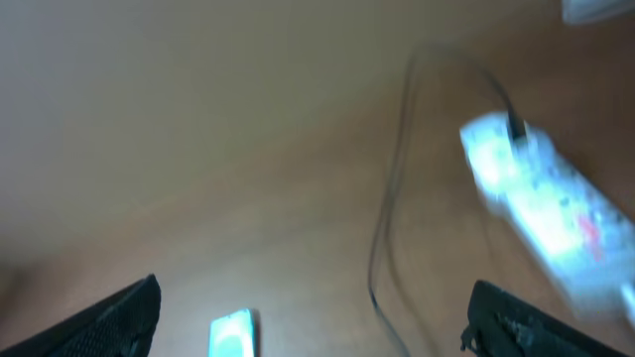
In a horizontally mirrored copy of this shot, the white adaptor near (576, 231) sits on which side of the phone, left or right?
left
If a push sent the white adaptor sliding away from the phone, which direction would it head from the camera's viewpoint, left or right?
right
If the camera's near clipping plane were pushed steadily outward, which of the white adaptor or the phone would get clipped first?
the white adaptor
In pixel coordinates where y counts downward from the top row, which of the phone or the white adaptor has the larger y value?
the phone
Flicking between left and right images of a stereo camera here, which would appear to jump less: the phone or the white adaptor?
the phone
